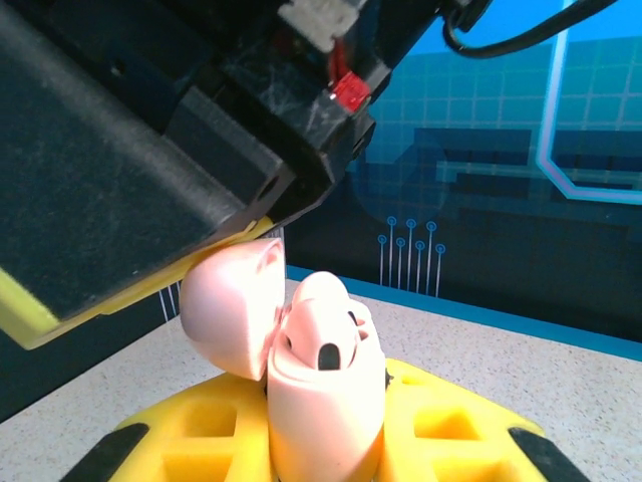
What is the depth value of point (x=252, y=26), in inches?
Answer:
about 2.4 in
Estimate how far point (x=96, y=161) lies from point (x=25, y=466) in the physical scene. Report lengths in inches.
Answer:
about 20.5 in
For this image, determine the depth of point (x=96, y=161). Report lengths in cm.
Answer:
about 6.0 cm
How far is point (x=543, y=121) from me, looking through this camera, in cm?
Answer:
about 54.4 cm
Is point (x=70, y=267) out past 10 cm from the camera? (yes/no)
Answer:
no
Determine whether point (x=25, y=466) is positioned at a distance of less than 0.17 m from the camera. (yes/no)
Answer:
no
